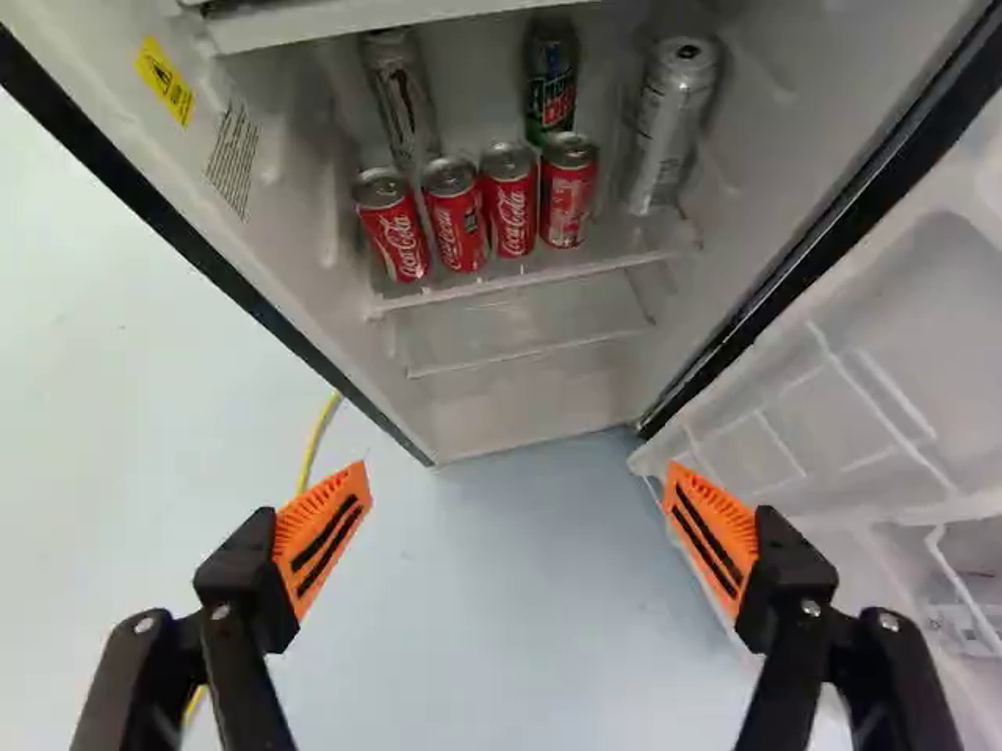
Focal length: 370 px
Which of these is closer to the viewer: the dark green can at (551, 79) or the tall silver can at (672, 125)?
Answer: the tall silver can
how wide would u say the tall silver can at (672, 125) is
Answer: 0.057 m
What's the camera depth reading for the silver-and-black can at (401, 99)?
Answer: 0.398 m
